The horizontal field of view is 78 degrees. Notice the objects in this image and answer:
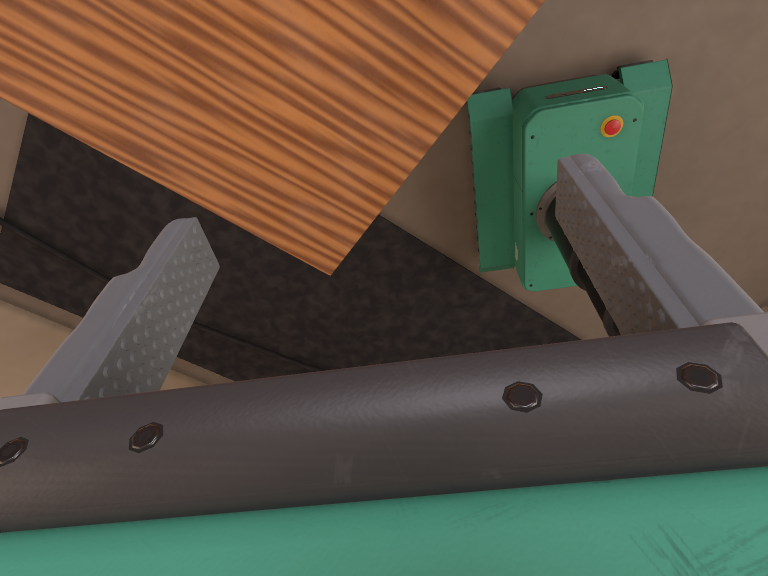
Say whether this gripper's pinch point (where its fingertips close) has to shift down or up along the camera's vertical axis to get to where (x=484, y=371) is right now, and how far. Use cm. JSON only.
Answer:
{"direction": "down", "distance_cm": 3.4}

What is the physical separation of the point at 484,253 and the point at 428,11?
0.983 meters

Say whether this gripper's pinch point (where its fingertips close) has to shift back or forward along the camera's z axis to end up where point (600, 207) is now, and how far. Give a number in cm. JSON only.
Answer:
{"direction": "back", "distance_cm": 3.7}

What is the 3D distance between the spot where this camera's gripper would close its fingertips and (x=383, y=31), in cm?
37.0

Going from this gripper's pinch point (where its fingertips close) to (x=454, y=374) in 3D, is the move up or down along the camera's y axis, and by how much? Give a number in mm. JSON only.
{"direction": "down", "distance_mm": 34}

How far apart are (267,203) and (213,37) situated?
0.177 meters

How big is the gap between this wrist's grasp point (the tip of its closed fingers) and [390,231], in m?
1.333

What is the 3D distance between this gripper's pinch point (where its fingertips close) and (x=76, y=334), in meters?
0.086

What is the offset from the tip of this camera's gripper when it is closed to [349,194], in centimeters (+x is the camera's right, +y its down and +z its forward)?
(-3.7, -8.6, 40.2)

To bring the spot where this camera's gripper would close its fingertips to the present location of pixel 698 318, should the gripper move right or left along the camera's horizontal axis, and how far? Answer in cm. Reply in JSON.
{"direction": "right", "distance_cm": 5.6}

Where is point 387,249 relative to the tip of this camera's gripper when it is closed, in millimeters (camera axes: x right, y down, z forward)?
(14, -99, 1365)

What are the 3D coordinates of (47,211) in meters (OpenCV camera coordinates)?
(-1.017, -0.231, 1.443)

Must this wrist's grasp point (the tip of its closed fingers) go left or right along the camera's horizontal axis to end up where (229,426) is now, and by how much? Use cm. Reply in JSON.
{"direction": "left", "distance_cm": 1.8}

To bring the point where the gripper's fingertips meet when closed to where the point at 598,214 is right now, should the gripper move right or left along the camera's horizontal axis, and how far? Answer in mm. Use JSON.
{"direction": "right", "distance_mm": 53}

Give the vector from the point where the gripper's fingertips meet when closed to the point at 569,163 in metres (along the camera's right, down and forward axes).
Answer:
(0.055, -0.012, -0.017)

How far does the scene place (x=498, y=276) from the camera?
5.214 ft

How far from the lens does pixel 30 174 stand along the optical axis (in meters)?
1.370

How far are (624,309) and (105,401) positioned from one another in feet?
0.325

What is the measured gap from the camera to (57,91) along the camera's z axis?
1.592ft

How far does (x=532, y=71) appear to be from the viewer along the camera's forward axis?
119.8 cm
